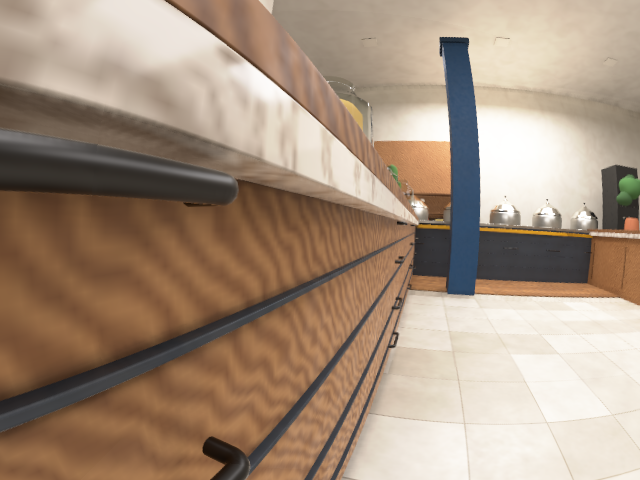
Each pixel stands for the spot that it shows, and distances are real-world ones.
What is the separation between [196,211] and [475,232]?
11.791 ft

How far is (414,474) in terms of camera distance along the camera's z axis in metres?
0.71

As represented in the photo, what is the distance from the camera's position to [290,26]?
3.82 metres

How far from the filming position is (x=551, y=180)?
4.73m

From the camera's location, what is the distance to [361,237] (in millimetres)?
682

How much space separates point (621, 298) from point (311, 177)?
4799 millimetres

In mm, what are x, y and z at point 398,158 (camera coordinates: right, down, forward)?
(1619, -1681, 5731)

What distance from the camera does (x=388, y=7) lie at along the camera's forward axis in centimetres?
320.4

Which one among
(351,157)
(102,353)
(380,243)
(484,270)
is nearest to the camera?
(102,353)

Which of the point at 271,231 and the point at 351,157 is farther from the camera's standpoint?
the point at 351,157

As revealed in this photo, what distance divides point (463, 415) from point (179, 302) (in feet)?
4.35

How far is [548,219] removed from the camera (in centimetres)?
385.2

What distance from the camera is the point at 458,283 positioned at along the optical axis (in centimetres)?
329.0

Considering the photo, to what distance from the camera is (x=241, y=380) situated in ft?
0.79

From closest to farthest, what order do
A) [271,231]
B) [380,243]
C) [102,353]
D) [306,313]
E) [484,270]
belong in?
1. [102,353]
2. [271,231]
3. [306,313]
4. [380,243]
5. [484,270]

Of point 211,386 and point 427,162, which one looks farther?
point 427,162

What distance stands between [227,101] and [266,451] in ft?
1.07

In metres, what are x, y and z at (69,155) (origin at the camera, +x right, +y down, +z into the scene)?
(-0.066, -0.022, 0.055)

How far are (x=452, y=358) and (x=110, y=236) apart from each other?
1.91 metres

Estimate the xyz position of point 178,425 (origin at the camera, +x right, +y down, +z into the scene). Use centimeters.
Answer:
(-10.1, 13.3, 16.3)

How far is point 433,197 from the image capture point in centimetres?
552.4

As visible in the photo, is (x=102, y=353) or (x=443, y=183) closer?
(x=102, y=353)

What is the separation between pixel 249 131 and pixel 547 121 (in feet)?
23.53
